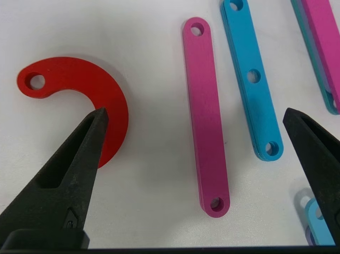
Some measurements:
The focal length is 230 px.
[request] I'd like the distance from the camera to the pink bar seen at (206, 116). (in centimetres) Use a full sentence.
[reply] Measured from the camera, the pink bar seen at (206, 116) is 14.8 cm away.
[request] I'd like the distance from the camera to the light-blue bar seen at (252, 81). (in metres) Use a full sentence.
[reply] The light-blue bar seen at (252, 81) sits 0.161 m from the camera.
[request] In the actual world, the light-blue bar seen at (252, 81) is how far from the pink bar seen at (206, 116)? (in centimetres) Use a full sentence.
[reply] The direct distance between the light-blue bar seen at (252, 81) and the pink bar seen at (206, 116) works out to 4.6 cm.
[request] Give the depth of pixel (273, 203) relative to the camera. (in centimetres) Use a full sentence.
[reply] From the viewpoint of this photo, pixel (273, 203) is 15.9 cm away.
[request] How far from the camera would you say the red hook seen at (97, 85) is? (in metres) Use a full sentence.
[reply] Along the camera's viewing axis, the red hook seen at (97, 85) is 0.137 m out.
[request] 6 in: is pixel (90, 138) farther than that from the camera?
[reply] No.
